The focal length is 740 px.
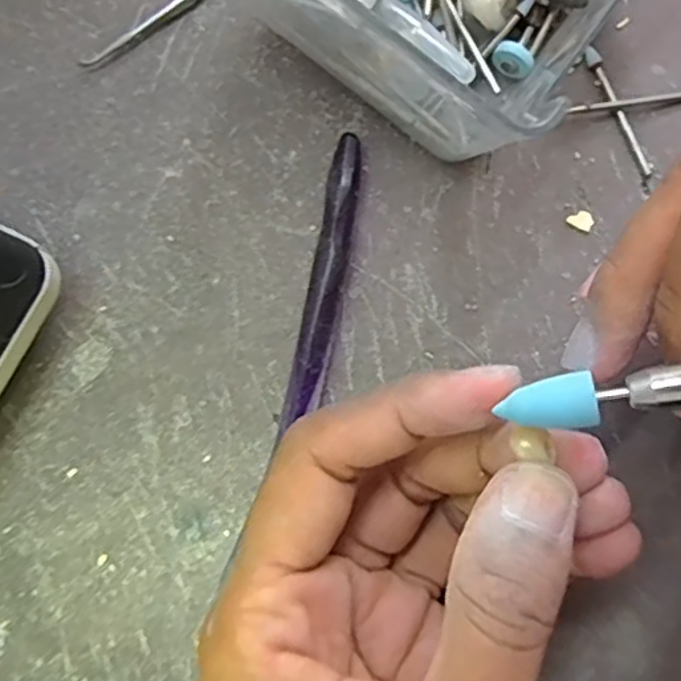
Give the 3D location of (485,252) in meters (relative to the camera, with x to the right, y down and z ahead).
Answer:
(0.041, -0.025, 0.207)

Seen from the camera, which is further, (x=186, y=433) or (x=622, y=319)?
(x=186, y=433)

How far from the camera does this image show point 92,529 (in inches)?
8.15

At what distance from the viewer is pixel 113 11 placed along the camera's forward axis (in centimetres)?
22.7

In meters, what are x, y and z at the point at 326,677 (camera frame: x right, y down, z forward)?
(-0.002, 0.064, 0.149)

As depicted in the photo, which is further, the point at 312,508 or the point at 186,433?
the point at 186,433

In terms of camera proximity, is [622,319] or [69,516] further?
[69,516]

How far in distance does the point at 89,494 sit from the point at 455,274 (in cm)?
11.5

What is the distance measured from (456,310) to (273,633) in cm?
9.6

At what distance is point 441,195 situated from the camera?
211 mm

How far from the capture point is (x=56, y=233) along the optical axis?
219 millimetres

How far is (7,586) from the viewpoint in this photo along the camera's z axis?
0.207 metres

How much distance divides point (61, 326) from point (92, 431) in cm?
3.1

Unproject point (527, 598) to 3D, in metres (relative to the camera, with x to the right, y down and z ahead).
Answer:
(0.033, 0.045, 0.134)

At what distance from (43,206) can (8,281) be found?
0.052 metres

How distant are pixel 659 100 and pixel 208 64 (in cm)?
13.4

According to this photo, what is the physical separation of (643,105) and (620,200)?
30 millimetres

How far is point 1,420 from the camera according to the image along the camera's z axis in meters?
0.213

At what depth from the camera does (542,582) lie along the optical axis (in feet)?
0.448

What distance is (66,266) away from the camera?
0.217 metres

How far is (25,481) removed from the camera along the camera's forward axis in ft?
0.688
